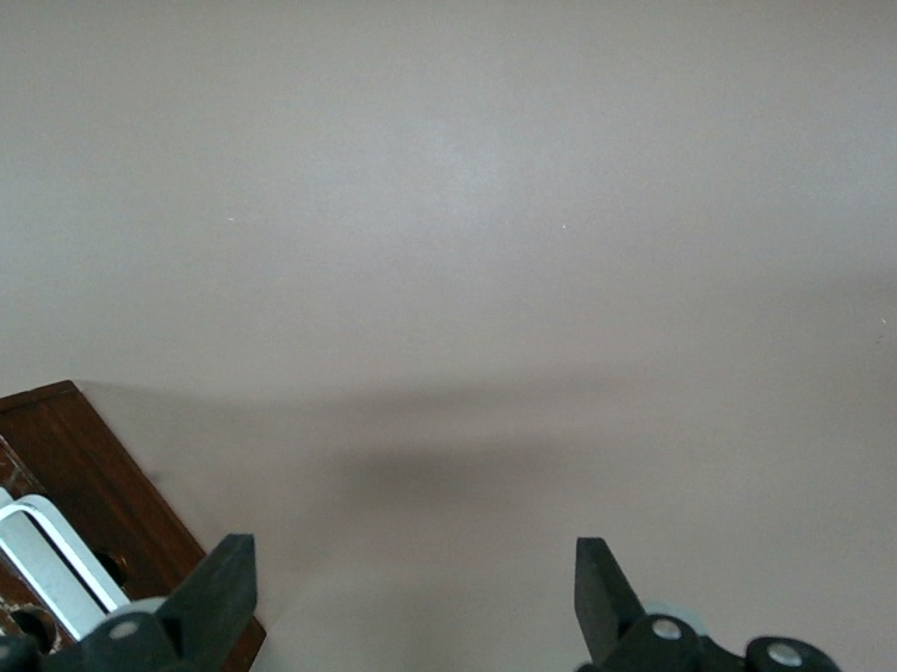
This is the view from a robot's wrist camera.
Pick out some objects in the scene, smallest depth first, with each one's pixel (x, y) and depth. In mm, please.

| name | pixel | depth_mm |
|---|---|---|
| silver metal handle | [60, 569] | 422 |
| dark brown wooden box | [53, 444] | 500 |

